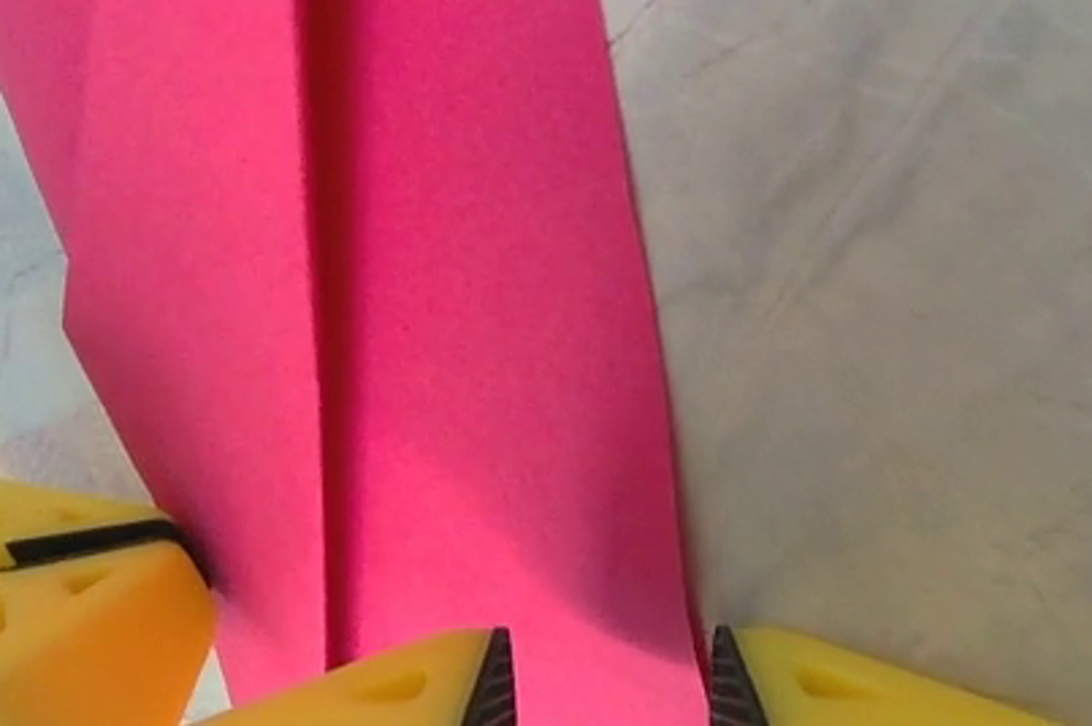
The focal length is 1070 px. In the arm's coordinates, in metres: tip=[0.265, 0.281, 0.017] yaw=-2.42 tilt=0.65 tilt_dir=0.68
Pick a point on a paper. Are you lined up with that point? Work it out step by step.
Paper: at (478, 478)
Where the gripper would land if it went straight down: (655, 636)
Gap right in the picture ≈ -0.020 m
Gap up in the picture ≈ 0.010 m
Picture right, in the arm's axes = (cos(yaw), sin(yaw)) = (cos(-2.42), sin(-2.42)) = (-0.751, -0.661)
Picture up, in the arm's axes = (-sin(yaw), cos(yaw)) = (0.661, -0.751)
Move = gap right × picture right + gap up × picture up = -0.020 × (-0.751, -0.661) + 0.010 × (0.661, -0.751) = (0.022, 0.006) m
Goal = tip + move = (0.265, 0.281) + (0.022, 0.006) = (0.287, 0.287) m
Length of the move = √(0.022² + 0.006²) = 0.023 m
Lined up (within 0.02 m)? 0.023 ≥ 0.02, so no
